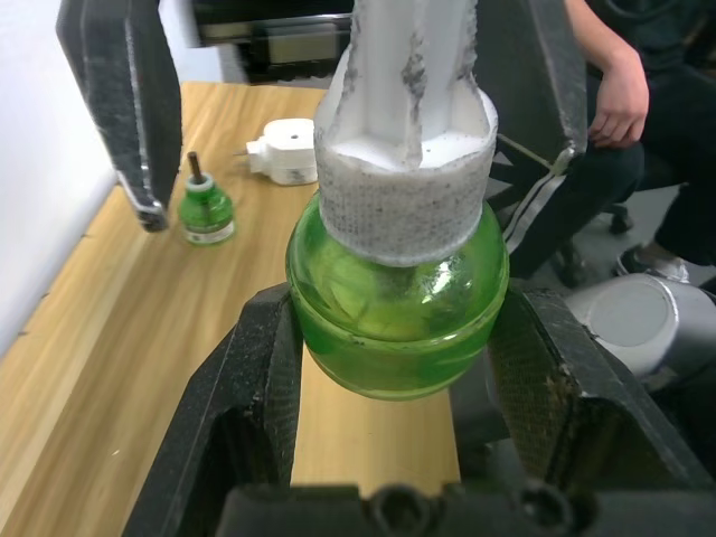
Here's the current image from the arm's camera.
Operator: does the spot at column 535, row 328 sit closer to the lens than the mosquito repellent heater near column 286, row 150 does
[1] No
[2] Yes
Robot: [2]
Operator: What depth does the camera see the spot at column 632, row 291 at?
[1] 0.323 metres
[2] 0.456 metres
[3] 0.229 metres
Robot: [1]
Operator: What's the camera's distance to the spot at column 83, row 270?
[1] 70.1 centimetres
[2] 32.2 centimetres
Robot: [2]
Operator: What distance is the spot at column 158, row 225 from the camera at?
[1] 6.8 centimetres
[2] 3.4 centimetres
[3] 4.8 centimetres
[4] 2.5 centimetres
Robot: [1]
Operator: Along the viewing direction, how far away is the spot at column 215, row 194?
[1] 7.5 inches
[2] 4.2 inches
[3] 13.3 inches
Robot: [3]
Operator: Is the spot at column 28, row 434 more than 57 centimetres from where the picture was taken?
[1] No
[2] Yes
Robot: [1]
